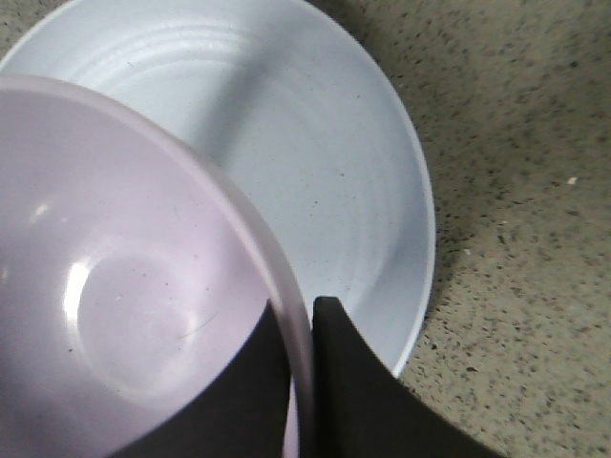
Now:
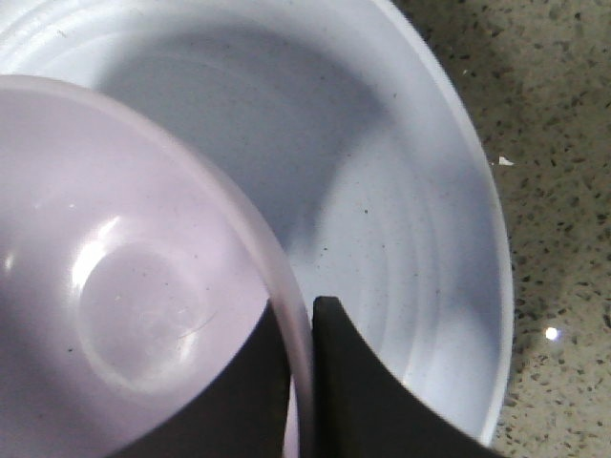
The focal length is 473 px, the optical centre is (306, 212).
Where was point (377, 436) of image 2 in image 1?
on the gripper
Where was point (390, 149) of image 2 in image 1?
[356, 130]
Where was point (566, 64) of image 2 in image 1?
[461, 78]
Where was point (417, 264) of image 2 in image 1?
[377, 205]
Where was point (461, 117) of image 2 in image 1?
[397, 104]
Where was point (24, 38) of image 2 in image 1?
[102, 67]
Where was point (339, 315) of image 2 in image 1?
on the gripper
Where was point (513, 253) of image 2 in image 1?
[438, 199]
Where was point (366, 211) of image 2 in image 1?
[341, 173]
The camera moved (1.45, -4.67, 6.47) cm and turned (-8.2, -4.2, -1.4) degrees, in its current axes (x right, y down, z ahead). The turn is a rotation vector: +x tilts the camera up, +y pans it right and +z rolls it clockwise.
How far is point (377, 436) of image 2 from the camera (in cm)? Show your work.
In image 1: it moves with the camera, so can't triangulate
Estimated depth ≈ 6.3 cm
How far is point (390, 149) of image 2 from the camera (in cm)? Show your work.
In image 1: (356, 130)
Lens distortion: small
Without the rotation = (356, 130) rotated by (8.2, 4.2, 1.4) degrees = (397, 58)
Disparity in y = 58 - 149 = -91 px
Pixels from centre = 58 - 212 = -154 px
Depth = (focal length * move down - pixels from centre * move ahead) / disparity = (473 * (-4.67) - (-154) * 6.47) / (-91) = (-2208.91 - (-996.38)) / (-91) = -1212.53 / (-91) = 13.3 cm
